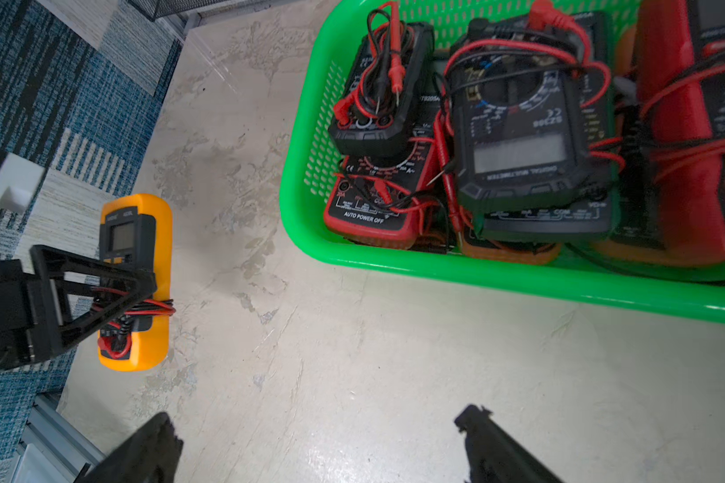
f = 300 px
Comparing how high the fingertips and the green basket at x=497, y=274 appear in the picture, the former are lower.
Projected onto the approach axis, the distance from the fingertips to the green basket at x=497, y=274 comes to 109 mm.
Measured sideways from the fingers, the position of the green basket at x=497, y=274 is 115 mm right.
